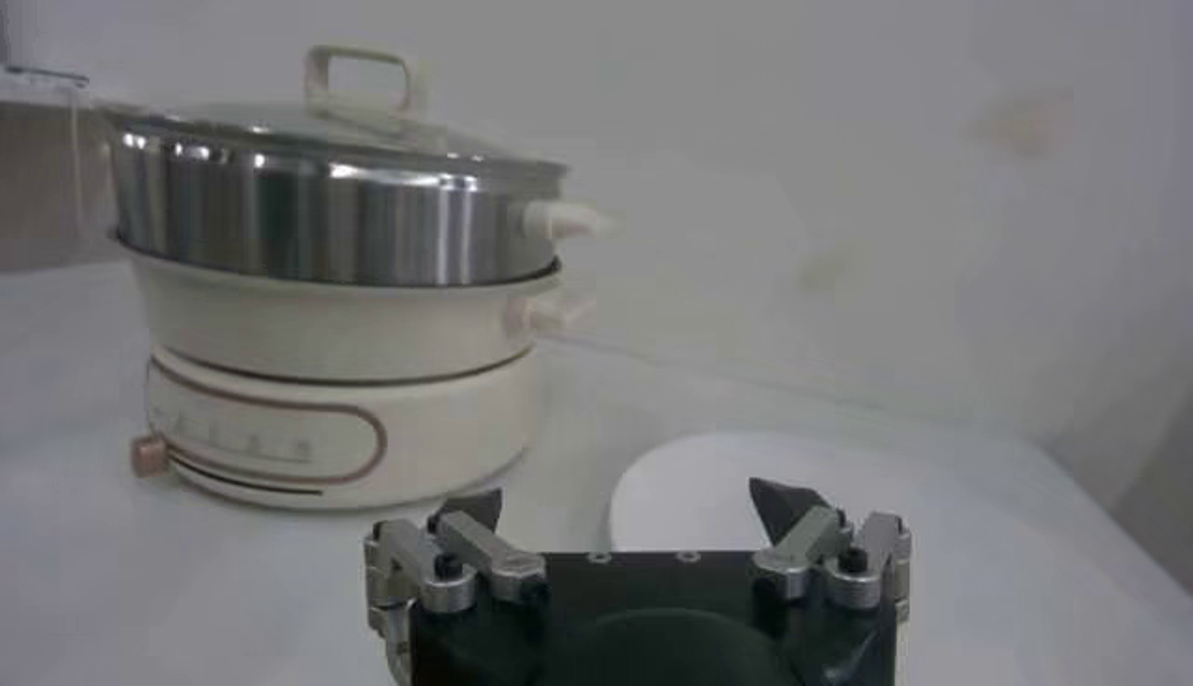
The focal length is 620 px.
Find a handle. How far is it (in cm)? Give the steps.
Location: (325, 103)
Endpoints: (304, 78), (425, 81)
Apparent span = sqrt((425 - 304)^2 + (81 - 78)^2) = 121 px
Actual span: about 7.7 cm
Distance from the camera = focal length * actual span / apparent span = 620 * 7.7 / 121 = 39.5 cm
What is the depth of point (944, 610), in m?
0.364
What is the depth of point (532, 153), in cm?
74.0
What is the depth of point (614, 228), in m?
0.725
